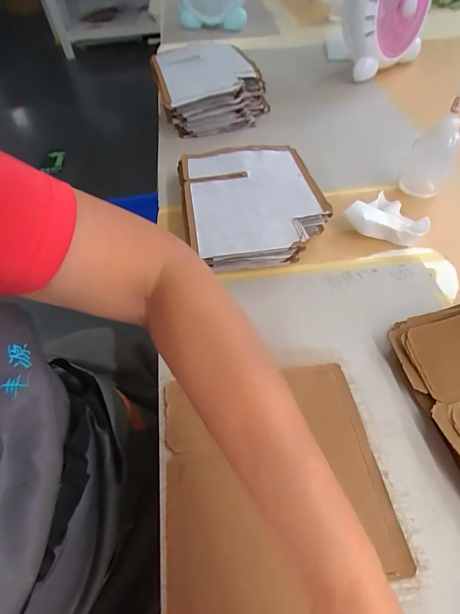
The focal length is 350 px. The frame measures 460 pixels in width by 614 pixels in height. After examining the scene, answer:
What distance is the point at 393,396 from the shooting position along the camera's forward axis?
35.6cm

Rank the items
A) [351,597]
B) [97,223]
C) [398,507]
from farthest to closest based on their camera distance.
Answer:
[398,507] > [97,223] > [351,597]

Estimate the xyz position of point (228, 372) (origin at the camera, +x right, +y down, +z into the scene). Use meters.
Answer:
(-0.001, 0.041, 0.217)

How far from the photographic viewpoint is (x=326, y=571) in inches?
6.19

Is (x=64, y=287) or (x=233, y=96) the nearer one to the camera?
(x=64, y=287)

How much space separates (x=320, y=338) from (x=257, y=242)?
0.14 meters

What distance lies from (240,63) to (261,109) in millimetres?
94

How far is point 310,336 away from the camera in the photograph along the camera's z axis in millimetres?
410

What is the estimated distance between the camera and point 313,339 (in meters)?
0.41

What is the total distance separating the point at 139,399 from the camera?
1.602 ft

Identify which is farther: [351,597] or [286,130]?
[286,130]

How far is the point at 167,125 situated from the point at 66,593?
0.72 metres

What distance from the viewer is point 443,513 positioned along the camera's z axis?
29.3 centimetres

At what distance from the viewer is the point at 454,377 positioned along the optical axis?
1.108 ft

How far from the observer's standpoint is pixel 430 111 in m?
0.76

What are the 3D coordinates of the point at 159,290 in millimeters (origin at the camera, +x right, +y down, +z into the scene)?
(-48, -11, 235)

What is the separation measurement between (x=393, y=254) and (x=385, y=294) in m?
0.07

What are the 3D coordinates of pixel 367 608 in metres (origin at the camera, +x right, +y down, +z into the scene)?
(0.058, 0.128, 0.147)

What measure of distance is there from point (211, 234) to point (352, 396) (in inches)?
10.15

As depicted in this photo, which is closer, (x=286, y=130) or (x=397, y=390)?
(x=397, y=390)

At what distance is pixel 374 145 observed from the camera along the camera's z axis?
74.3cm

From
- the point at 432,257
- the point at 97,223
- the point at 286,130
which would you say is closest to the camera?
the point at 97,223

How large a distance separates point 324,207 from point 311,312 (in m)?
0.15
